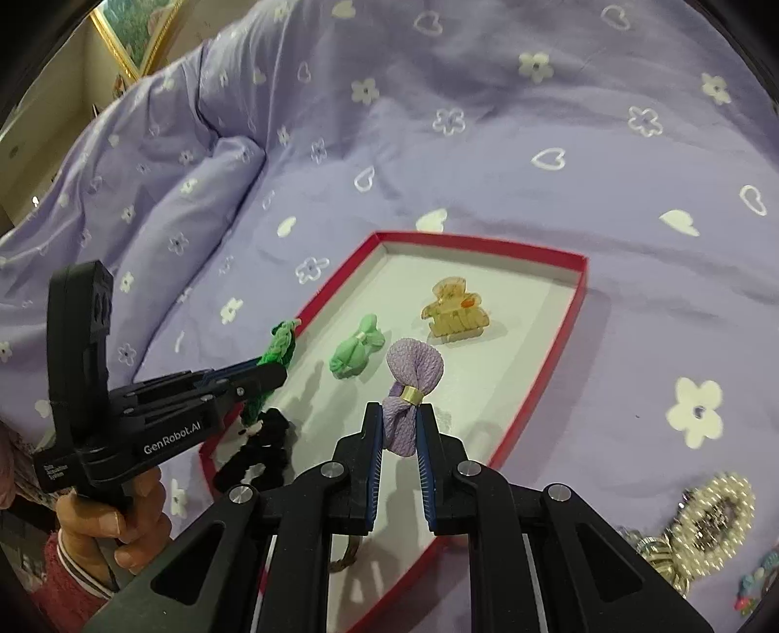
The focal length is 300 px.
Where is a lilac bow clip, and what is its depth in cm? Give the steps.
Pixel: (415, 363)
Endpoints: (384, 447), (422, 342)
Span in pixels = √((422 − 384)² + (447 − 342)²) = 112 px
Real span ≈ 5.1 cm
Distance from the camera = focal length × real span / span in pixels = 300 × 5.1 / 112 = 13.7 cm
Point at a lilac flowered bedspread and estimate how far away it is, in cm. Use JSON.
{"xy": [615, 135], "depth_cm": 20.0}
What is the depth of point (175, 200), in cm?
46.7
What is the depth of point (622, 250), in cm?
16.9
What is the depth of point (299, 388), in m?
0.249
